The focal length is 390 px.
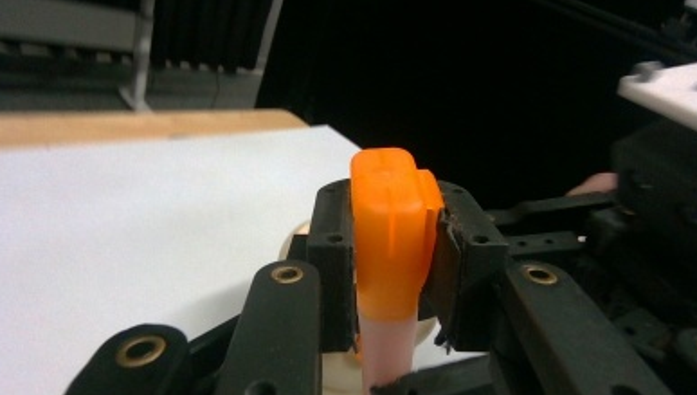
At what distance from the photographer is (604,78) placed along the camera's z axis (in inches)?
37.35

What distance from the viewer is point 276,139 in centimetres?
55.8

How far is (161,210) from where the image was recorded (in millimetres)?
351

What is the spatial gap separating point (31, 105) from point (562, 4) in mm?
1804

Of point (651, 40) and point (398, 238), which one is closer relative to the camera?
point (398, 238)

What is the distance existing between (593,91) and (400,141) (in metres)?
0.554

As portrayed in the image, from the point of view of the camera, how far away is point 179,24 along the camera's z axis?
2.074 m

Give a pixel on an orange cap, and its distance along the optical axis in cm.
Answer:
(389, 219), 9.0 cm

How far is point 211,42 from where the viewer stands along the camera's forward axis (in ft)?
7.454

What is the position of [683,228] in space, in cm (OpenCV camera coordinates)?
(10.4, 1.0, 11.9)

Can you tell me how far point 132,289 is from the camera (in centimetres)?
27.3

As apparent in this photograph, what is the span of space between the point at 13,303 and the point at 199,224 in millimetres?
141

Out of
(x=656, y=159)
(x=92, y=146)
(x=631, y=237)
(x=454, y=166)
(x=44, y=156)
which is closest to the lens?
(x=656, y=159)

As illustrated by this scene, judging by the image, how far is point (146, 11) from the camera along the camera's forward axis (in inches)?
60.28

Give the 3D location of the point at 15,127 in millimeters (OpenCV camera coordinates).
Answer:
(-341, -72, 402)

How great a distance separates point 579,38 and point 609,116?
0.209 meters

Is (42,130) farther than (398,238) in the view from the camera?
Yes

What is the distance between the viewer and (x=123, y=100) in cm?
173.8
